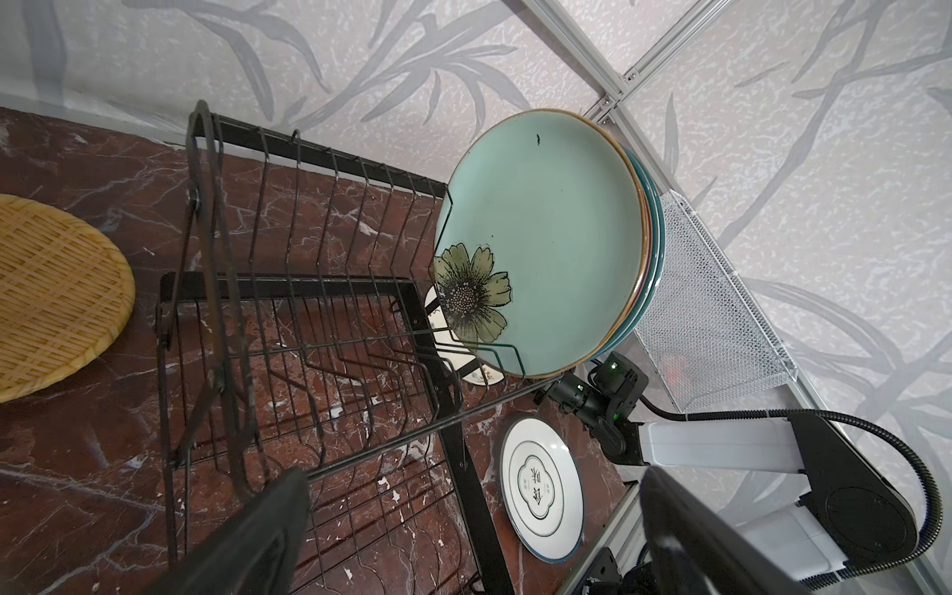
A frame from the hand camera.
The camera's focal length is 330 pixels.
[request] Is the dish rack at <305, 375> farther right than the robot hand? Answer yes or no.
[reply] no
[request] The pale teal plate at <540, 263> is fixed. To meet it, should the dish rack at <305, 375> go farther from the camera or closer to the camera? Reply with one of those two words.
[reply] closer
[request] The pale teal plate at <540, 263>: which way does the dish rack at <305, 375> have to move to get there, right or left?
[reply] right
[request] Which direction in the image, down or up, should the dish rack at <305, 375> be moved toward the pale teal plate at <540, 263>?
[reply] up
